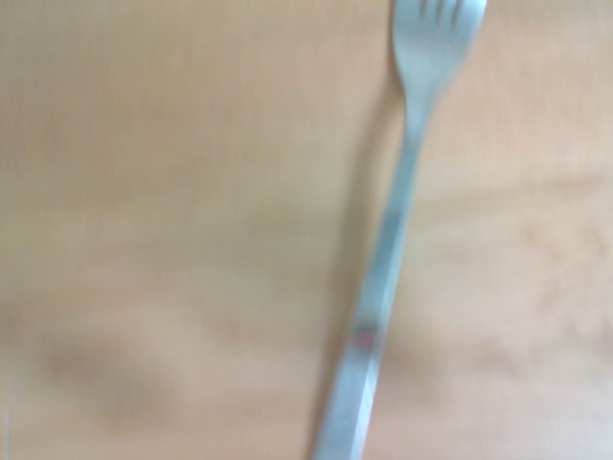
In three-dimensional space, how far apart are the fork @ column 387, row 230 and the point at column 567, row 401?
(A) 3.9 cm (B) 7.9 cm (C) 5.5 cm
B
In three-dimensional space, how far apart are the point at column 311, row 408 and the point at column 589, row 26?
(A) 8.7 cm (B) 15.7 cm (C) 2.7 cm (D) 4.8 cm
B
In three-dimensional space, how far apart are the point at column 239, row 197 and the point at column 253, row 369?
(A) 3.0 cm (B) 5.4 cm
B
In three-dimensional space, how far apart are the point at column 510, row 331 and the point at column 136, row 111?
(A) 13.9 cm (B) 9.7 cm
A
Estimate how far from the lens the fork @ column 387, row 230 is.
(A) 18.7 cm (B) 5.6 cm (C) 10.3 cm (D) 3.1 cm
A
